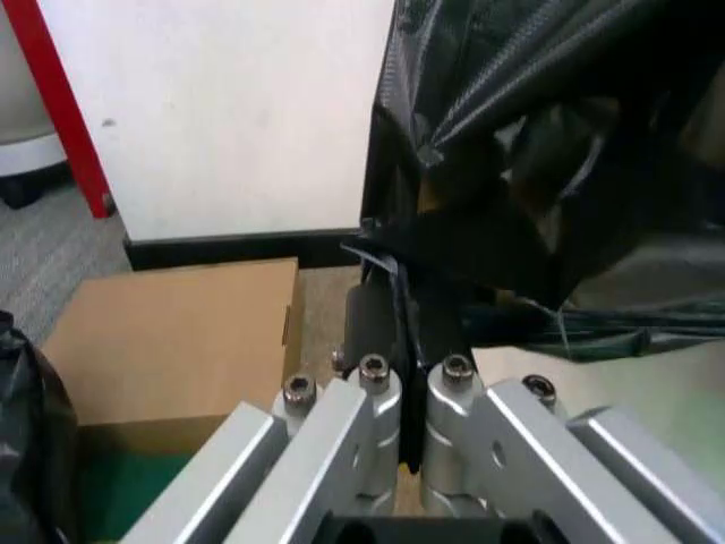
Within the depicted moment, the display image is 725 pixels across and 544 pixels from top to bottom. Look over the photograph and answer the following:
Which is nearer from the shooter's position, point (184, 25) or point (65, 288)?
point (184, 25)

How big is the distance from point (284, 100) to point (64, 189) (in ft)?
1.839

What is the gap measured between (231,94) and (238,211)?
11.6 centimetres

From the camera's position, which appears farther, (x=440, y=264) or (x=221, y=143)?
(x=221, y=143)

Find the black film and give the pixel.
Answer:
(532, 171)

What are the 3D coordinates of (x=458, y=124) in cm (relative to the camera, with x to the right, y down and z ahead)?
(3.1, -3.5, 11.5)

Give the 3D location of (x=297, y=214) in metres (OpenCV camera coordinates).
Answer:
(-0.085, -0.060, 0.499)

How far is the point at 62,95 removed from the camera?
509 mm

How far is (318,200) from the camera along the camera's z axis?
0.488 metres

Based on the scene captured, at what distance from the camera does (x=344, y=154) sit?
460 millimetres

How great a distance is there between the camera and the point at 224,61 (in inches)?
16.54

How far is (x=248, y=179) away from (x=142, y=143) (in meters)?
0.136

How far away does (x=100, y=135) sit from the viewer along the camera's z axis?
1.514ft

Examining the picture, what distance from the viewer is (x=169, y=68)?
42.5cm

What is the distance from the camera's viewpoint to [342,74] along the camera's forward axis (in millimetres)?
421

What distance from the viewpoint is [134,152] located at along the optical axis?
47.0 centimetres

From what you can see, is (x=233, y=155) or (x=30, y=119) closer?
(x=233, y=155)

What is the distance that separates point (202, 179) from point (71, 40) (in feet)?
0.572
